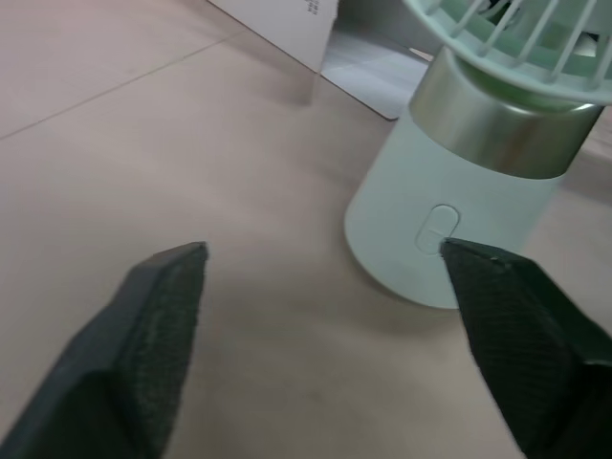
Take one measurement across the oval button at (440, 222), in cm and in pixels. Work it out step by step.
True span ~ 2.3 cm
Endpoints: (422, 252), (451, 206)
Span in pixels = sqrt((451 - 422)**2 + (252 - 206)**2) = 54 px
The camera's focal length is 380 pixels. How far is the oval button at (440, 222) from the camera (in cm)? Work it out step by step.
Distance = focal length * true span / span in pixels = 380 * 2.3 / 54 = 16.2 cm
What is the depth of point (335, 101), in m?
0.319
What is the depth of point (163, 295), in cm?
6.9
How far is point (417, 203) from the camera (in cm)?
15.7
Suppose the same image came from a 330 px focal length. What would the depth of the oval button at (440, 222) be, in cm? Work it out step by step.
Distance = focal length * true span / span in pixels = 330 * 2.3 / 54 = 14.1 cm
